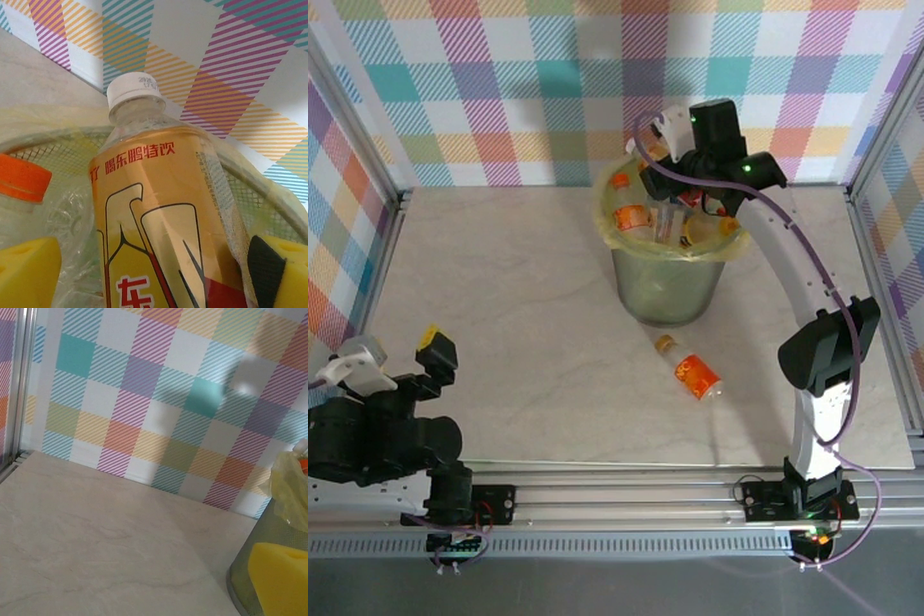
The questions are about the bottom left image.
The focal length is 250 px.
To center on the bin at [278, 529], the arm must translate right.
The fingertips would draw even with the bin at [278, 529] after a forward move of 27 cm.
